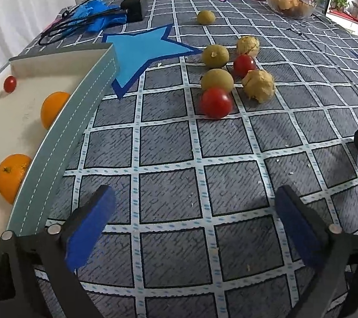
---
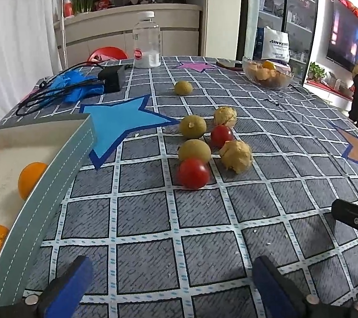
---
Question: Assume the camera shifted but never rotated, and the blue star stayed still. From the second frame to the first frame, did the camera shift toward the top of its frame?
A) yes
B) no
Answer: B) no

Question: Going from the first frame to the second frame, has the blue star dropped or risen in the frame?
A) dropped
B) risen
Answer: A) dropped

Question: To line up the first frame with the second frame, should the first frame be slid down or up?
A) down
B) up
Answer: A) down

